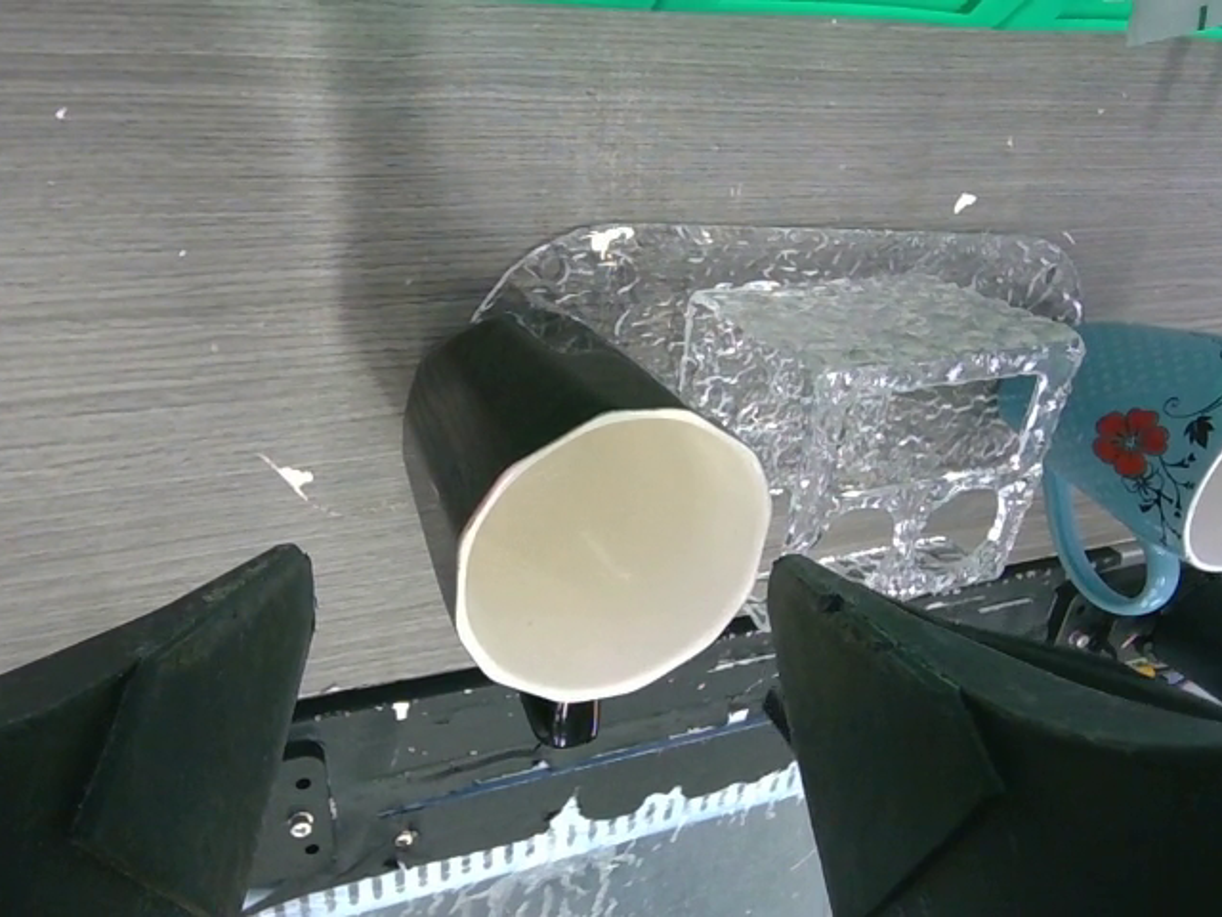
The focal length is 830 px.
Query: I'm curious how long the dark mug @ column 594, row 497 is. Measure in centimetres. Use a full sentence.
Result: The maximum extent of the dark mug @ column 594, row 497 is roughly 12.4 centimetres.
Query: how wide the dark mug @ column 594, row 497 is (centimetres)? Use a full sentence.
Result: The dark mug @ column 594, row 497 is roughly 7.1 centimetres across.
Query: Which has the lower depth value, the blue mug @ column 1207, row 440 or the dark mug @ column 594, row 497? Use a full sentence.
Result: Measured from the camera, the closer of the blue mug @ column 1207, row 440 and the dark mug @ column 594, row 497 is the dark mug.
